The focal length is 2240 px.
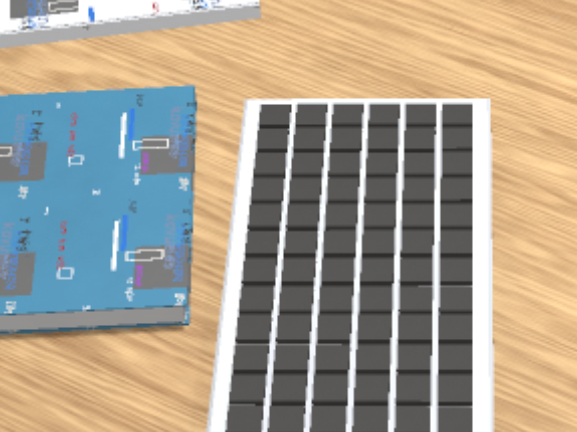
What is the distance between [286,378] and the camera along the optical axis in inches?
40.78

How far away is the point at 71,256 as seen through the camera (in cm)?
110.7

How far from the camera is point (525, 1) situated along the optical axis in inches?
49.31

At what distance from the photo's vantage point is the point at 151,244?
3.640ft

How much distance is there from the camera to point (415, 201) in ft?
3.667

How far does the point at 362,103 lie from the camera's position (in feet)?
3.859

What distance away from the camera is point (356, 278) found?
1.084 meters

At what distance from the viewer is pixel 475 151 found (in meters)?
1.144
